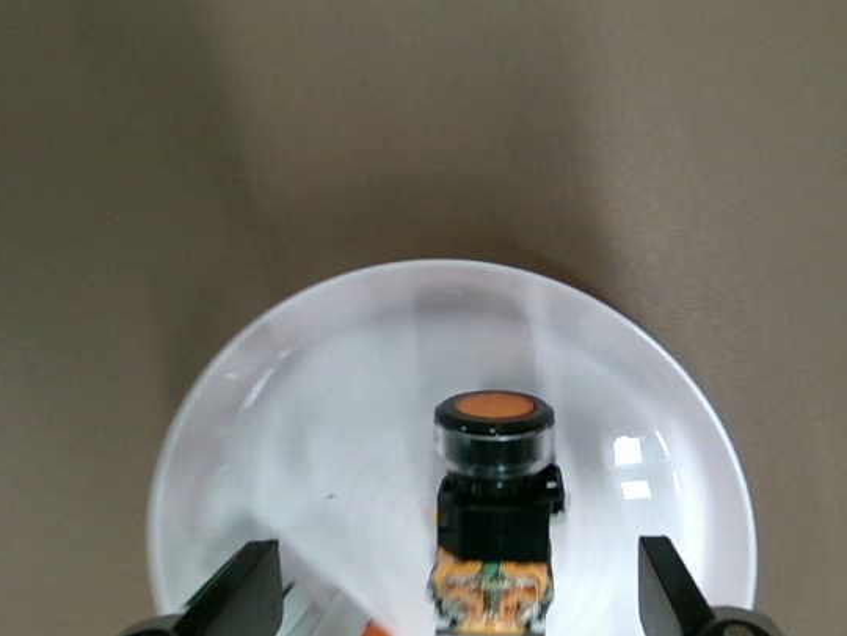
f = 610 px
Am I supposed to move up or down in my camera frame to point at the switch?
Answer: up
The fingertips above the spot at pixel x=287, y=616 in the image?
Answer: yes
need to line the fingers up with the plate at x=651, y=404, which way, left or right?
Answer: right
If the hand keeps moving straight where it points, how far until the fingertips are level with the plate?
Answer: 2.3 cm
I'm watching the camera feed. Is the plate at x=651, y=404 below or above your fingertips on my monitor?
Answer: above
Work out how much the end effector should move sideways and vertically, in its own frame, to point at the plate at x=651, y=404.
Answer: right by 5.7 cm, up by 3.4 cm
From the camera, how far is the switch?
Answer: 16.7 cm
